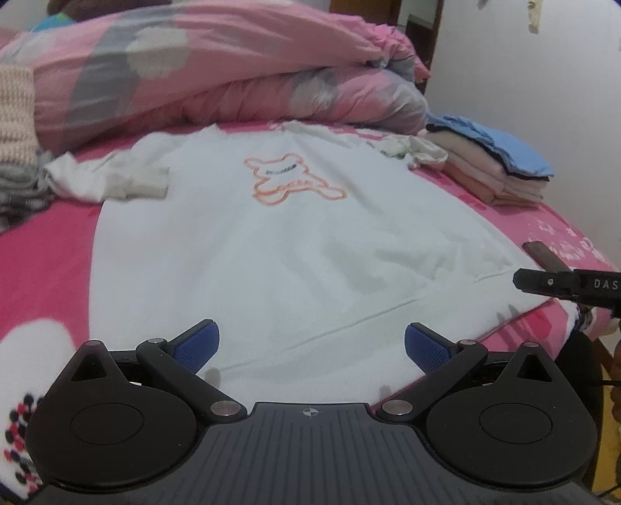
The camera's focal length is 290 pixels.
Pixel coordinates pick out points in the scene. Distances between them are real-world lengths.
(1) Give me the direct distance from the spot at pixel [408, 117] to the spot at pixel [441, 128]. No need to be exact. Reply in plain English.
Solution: ~0.26 meters
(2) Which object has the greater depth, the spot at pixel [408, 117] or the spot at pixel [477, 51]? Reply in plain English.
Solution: The spot at pixel [477, 51] is farther.
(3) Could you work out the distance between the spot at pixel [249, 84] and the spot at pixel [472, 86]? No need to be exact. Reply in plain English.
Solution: approx 1.55 meters
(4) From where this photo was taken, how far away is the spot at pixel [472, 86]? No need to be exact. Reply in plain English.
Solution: Around 1.39 meters.
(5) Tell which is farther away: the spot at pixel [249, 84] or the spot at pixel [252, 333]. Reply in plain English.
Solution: The spot at pixel [249, 84].
